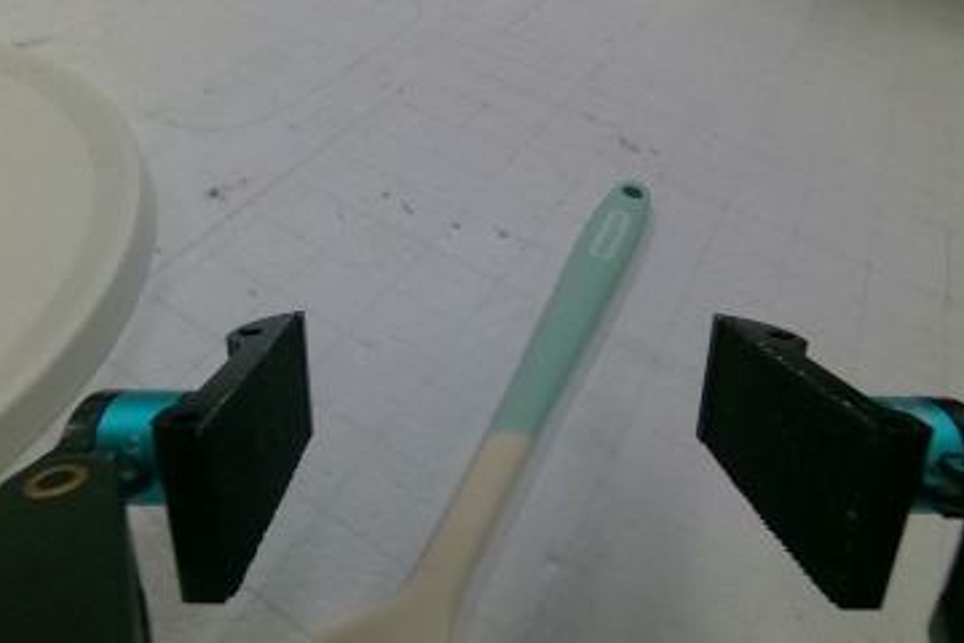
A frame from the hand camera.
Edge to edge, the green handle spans 1.5 cm.
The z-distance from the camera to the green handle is 17.1 cm.
